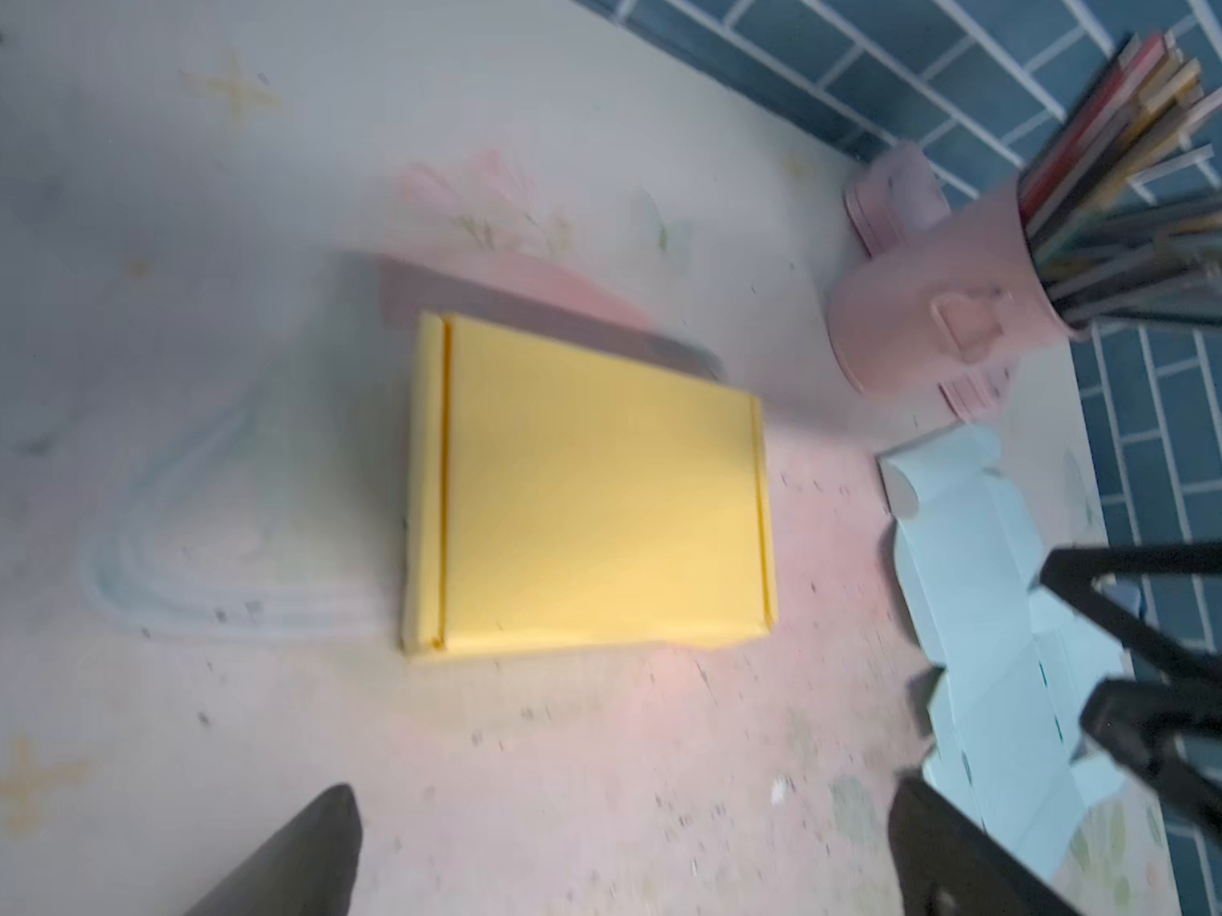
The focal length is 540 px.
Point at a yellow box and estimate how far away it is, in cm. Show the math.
Pixel: (590, 485)
Edge pixels: (588, 644), (600, 354)
Apparent span = sqrt((600 - 588)^2 + (644 - 354)^2) = 290 px
True span: about 10.4 cm
Depth = focal length * true span / apparent span = 540 * 10.4 / 290 = 19.4 cm
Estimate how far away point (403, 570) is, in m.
0.206
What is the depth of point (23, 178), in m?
0.165
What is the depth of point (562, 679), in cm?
23.2
